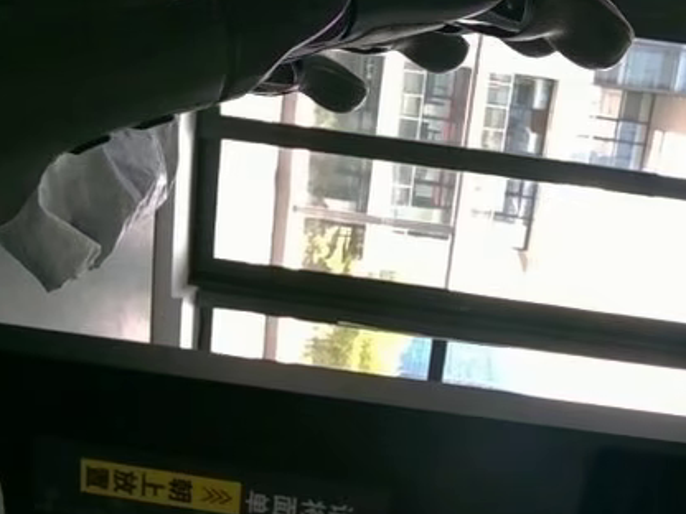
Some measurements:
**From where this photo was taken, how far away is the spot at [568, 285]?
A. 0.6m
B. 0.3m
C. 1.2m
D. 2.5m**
D.

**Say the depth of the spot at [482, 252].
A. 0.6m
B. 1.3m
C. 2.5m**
C.

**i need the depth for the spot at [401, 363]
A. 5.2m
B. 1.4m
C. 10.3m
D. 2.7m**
D.

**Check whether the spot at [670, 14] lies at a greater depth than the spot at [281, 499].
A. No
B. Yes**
B.

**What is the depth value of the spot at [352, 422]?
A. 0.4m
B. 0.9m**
A.

